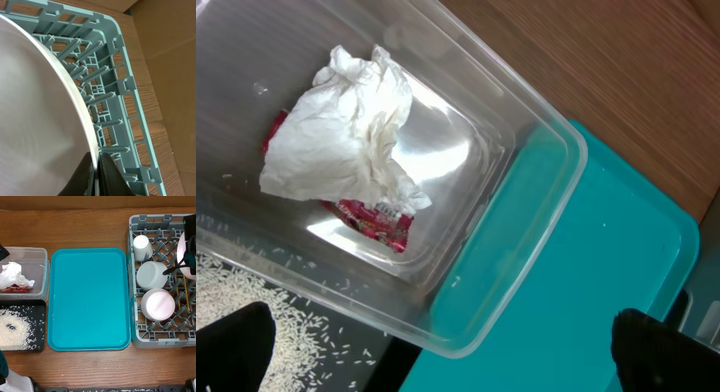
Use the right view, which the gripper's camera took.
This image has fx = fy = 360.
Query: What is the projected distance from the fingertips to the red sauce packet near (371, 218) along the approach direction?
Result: Approximately 16.6 cm.
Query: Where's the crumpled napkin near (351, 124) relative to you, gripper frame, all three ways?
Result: 6.9 cm to the left, 0.5 cm up and 18.5 cm forward.
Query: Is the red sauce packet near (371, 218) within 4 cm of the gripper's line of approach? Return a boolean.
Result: False
